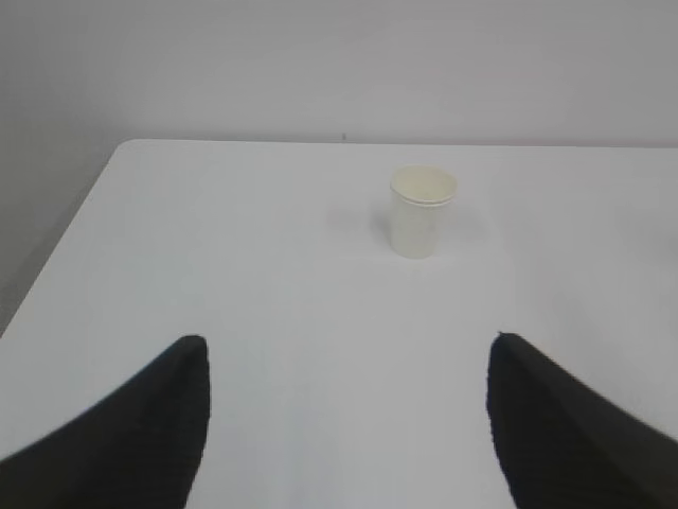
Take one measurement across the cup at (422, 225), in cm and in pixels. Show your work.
True size ≈ 10.3 cm
Opposite edges: (421, 258), (424, 166)
Size in the image = √((424 − 421)² + (258 − 166)²) = 92 px
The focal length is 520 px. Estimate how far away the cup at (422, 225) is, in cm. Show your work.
Distance from the camera = focal length × true size / size in the image = 520 × 10.3 / 92 = 58.2 cm
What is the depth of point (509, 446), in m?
0.106
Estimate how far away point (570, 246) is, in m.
0.609
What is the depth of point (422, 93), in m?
0.747
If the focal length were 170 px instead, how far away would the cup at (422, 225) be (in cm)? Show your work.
Distance from the camera = focal length × true size / size in the image = 170 × 10.3 / 92 = 19.0 cm
